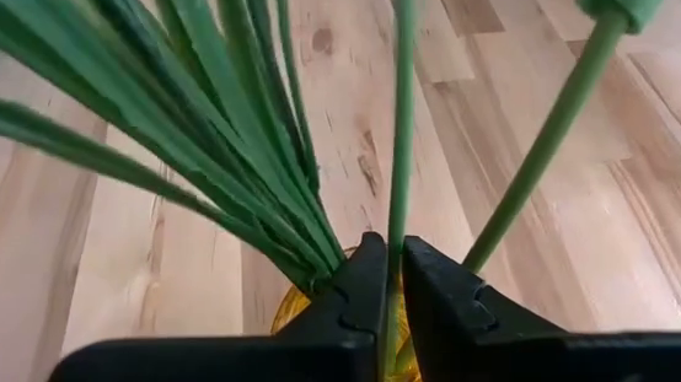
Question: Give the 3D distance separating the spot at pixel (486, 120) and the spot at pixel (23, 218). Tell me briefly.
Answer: Looks like 0.303 metres.

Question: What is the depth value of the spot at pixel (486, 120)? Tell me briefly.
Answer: About 0.277 metres from the camera.

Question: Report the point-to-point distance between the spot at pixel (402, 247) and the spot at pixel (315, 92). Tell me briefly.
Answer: Somewhere around 0.217 metres.

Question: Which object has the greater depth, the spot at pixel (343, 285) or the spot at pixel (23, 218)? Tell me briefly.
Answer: The spot at pixel (23, 218).

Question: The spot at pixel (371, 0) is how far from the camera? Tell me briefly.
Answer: About 0.356 metres from the camera.

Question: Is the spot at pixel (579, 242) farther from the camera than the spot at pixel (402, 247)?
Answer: Yep

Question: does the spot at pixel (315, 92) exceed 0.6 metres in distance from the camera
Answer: Nope

